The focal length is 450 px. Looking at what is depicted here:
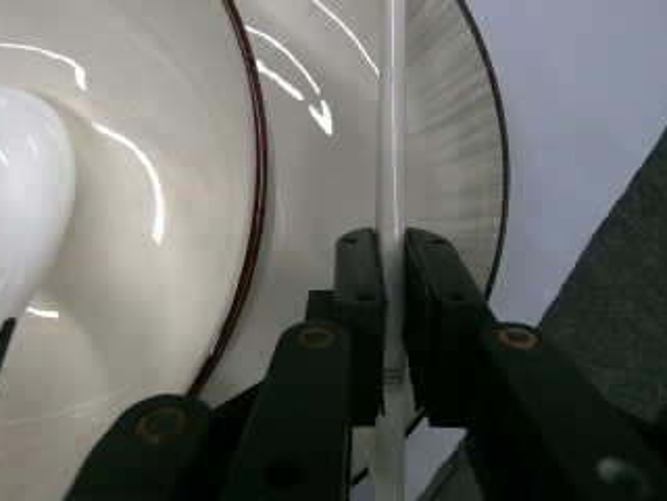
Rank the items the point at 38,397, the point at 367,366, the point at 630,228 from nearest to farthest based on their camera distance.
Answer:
the point at 367,366
the point at 38,397
the point at 630,228

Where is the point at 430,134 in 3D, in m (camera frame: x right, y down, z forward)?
(0.027, -0.032, 0.125)

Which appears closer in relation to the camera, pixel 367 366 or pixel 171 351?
pixel 367 366

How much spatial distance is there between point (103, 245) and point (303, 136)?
6.7cm

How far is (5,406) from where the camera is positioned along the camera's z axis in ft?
0.42

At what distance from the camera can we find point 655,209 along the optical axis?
0.80 metres

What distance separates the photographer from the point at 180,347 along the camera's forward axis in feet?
0.44

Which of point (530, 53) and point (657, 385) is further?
point (657, 385)

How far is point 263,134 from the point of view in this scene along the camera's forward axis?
0.454 feet

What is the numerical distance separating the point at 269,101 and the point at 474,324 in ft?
0.32

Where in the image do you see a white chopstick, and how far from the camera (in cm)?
(388,126), 9.8 cm

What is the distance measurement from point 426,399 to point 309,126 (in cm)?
9.1

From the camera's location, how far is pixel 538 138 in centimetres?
14.7

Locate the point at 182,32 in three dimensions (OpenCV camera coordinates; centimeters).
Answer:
(-4.5, -6.6, 13.8)

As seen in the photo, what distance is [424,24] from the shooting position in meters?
0.12

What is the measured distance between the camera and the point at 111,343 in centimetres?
13.2

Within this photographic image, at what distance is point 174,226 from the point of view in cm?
13.5

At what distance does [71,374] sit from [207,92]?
9.1cm
